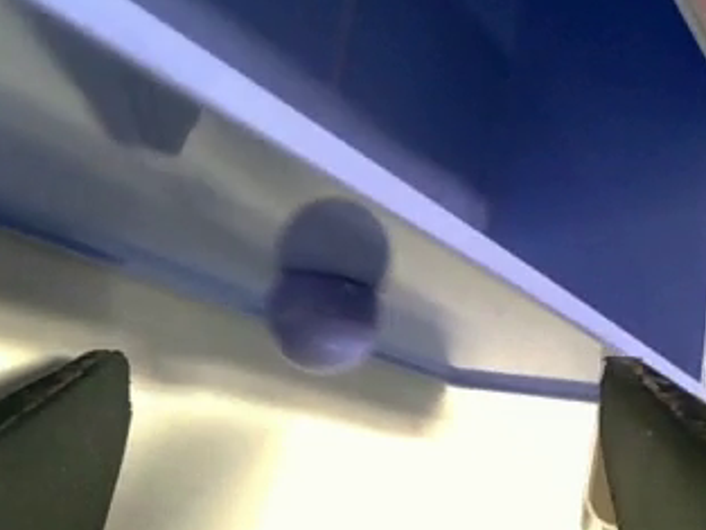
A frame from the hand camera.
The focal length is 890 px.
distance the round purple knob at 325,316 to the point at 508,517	180 mm
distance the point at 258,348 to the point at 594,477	209 mm
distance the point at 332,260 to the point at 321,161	42 mm
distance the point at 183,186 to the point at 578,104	177 mm
